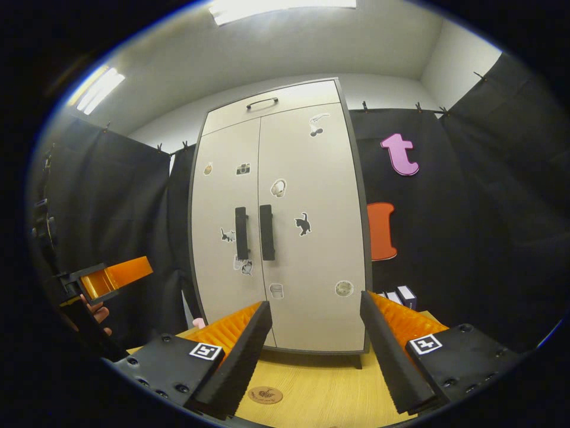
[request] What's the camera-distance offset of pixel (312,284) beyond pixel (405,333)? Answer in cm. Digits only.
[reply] 35.3
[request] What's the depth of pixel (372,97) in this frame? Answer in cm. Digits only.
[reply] 120.2
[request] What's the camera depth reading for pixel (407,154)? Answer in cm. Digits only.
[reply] 76.6
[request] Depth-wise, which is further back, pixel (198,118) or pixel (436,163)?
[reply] pixel (198,118)
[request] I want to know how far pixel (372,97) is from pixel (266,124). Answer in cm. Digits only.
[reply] 131.5
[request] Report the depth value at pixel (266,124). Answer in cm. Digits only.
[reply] 53.1
